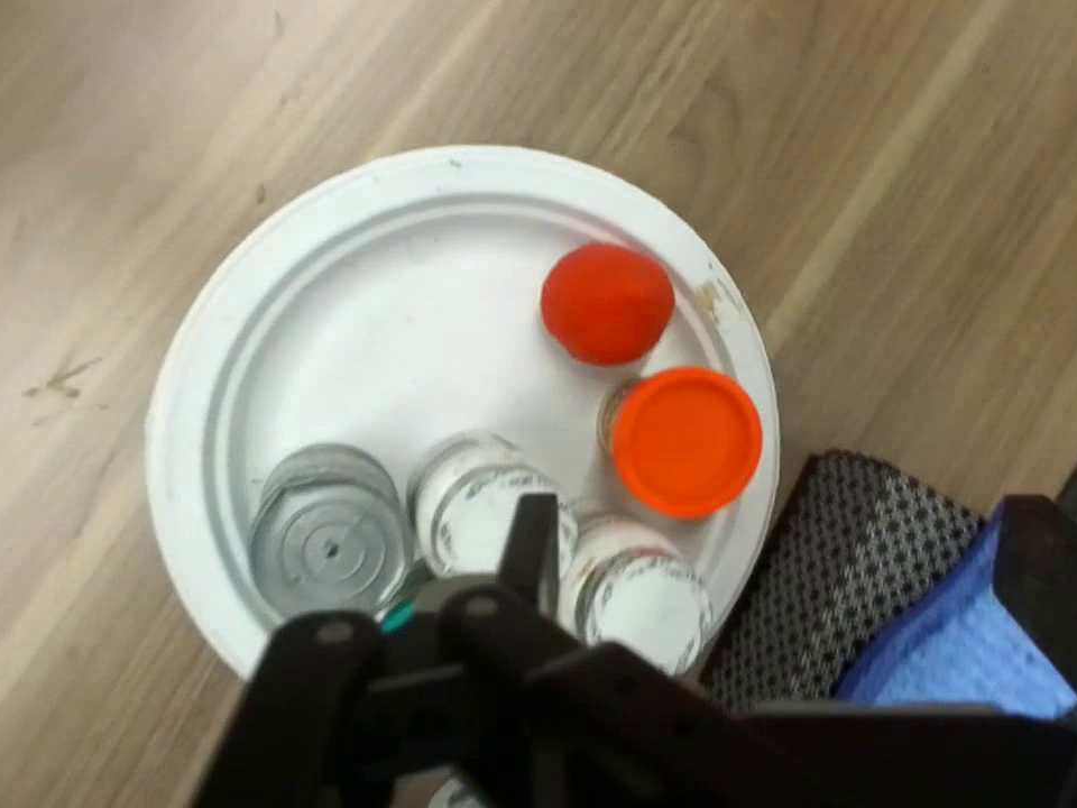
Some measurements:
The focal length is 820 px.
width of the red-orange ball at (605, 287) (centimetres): 4.3
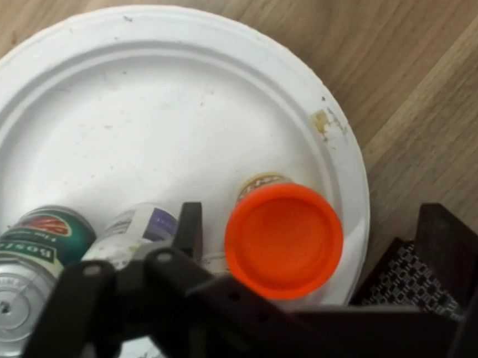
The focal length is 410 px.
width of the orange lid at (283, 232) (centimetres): 4.9
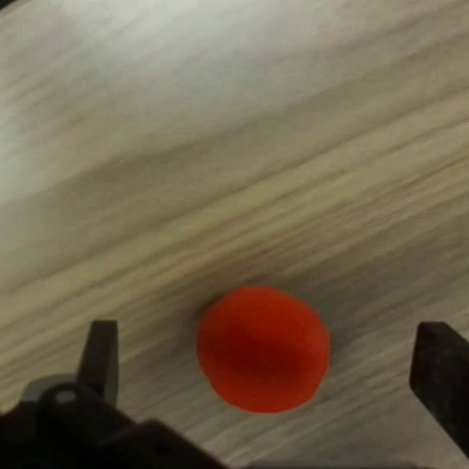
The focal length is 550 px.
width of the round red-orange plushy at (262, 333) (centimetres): 4.3
